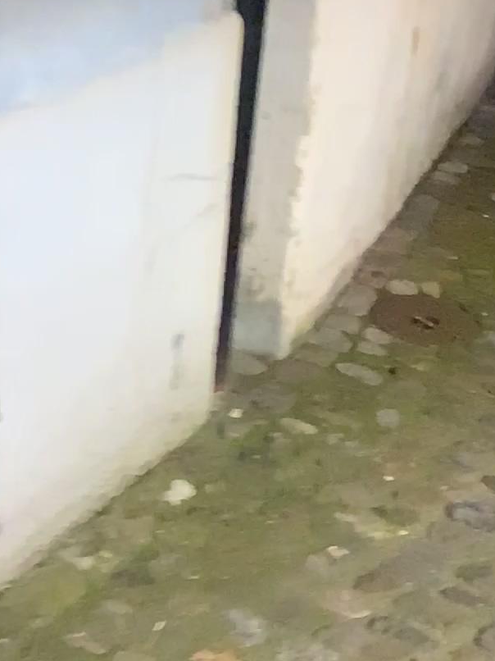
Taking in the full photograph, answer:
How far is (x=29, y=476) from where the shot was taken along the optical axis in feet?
6.62

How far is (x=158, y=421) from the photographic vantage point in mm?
2382

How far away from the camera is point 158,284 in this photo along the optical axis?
2.24 meters

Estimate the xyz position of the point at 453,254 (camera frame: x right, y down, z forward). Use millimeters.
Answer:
(550, -202, 3457)

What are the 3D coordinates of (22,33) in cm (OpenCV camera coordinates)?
(-28, -38, 165)

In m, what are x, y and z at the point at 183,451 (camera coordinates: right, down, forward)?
(-0.12, 0.22, 2.41)

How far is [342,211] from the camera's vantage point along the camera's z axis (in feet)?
10.2

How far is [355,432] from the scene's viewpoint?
2.54 meters

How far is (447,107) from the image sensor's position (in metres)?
4.18

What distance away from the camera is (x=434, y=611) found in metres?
2.07

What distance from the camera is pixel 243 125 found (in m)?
2.48

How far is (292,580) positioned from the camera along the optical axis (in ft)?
6.88
